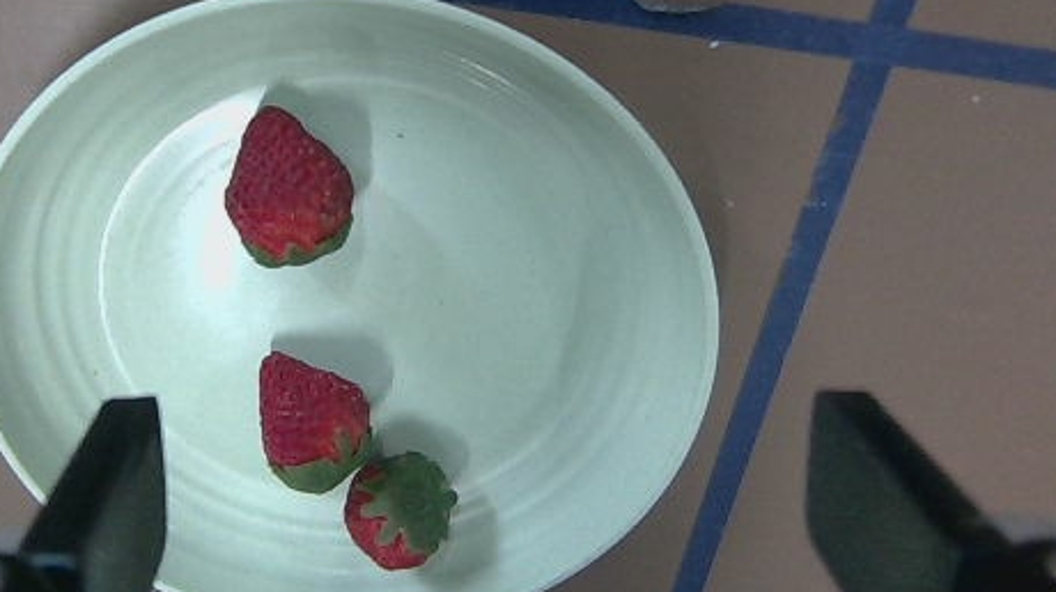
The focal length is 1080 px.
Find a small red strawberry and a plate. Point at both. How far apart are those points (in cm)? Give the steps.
Small red strawberry: at (400, 496), depth ≈ 29.9 cm
Plate: at (517, 306), depth ≈ 29.4 cm
Gap across the image ≈ 6.2 cm
Depth gap = 29.9 - 29.4 = 0.5 cm
Distance = √(gap across the image² + depth gap²) = √(6.2² + 0.5²) = 6.2 cm
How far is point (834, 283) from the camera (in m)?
0.294
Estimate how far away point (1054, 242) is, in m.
0.286
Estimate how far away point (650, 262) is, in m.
0.278
